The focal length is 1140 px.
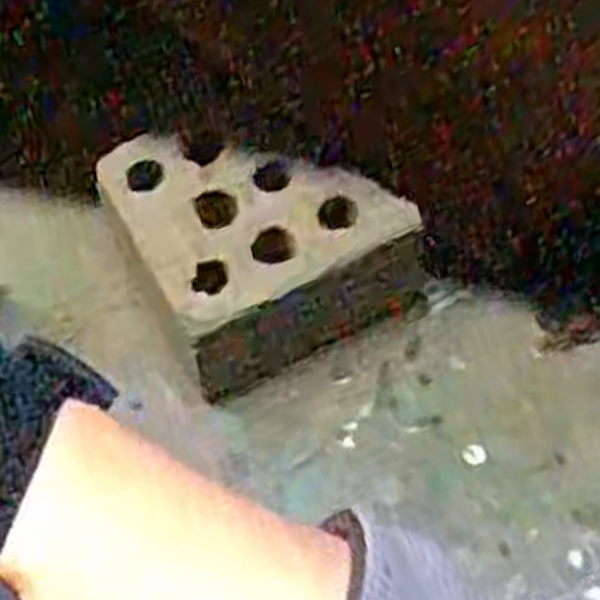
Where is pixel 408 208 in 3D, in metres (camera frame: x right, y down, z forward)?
(0.048, -0.040, 0.515)

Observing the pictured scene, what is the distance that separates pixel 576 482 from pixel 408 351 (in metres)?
0.10

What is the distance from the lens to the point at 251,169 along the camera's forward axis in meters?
0.53

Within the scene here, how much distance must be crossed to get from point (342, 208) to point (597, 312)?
0.484 feet

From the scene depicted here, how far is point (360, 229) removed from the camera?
502mm

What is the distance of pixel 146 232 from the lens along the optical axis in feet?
1.68

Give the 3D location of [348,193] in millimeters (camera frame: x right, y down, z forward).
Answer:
(21, -48, 521)

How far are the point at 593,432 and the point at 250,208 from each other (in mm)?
200

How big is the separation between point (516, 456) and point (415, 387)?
5.9 cm

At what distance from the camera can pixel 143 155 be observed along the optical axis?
1.741 ft

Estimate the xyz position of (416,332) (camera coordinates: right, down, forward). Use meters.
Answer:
(0.058, 0.017, 0.572)

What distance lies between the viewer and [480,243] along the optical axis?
1.865 feet

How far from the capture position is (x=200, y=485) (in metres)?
0.21

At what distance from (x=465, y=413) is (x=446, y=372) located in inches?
0.89

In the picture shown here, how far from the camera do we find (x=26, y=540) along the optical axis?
0.18 m

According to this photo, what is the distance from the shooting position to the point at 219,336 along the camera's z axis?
0.50m

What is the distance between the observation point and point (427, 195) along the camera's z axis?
55.6 centimetres

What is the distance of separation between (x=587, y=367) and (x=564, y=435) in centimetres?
3.8
